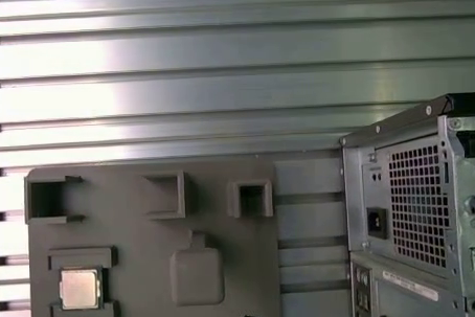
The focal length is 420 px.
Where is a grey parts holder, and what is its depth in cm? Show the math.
Position in the image: (144, 256)
Edge pixels: (31, 288), (278, 277)
Size in the image = √((278 - 31)² + (288 - 277)²) = 247 px
True size ≈ 21.7 cm
Distance = focal length × true size / size in the image = 420 × 21.7 / 247 = 36.9 cm
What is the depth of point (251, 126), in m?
0.378
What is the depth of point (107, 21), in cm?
37.9
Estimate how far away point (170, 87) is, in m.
0.378
